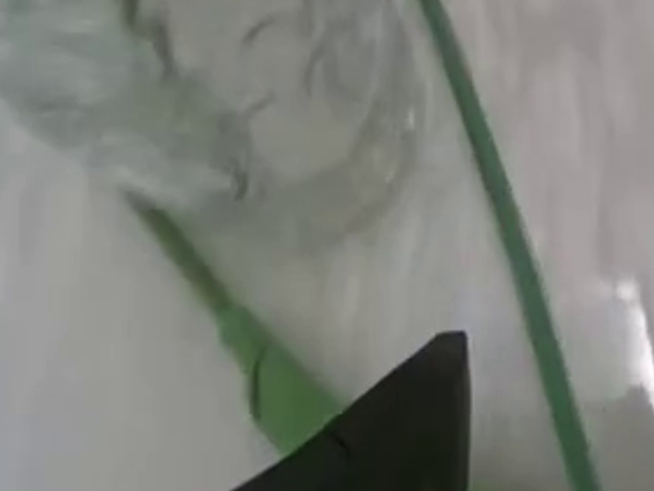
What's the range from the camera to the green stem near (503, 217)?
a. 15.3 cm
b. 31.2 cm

a

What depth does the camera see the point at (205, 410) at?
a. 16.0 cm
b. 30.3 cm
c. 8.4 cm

a

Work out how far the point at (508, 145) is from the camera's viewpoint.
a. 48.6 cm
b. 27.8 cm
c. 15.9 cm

c

